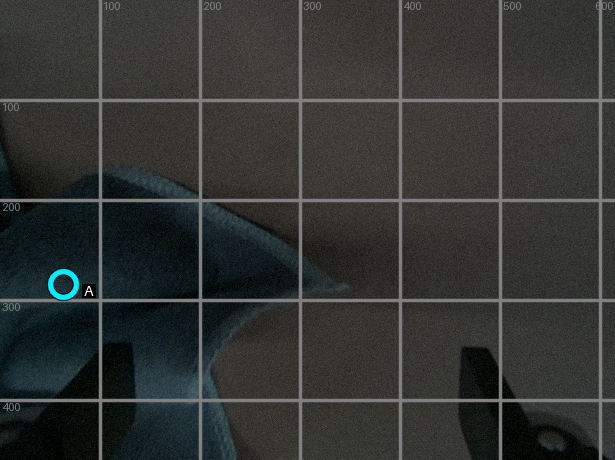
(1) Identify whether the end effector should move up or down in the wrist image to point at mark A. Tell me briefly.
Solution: Up.
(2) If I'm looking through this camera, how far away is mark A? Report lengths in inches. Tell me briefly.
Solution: Looks like 6.8 inches.
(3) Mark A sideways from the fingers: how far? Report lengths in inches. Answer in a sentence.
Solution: I'd say 3.0 inches to the left.
